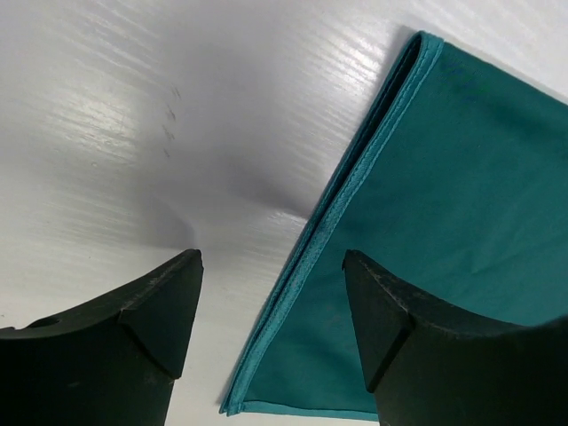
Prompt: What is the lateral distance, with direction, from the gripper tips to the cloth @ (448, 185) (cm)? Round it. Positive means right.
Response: 8

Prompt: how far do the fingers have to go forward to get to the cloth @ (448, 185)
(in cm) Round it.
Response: 3

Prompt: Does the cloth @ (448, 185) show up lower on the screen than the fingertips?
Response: no

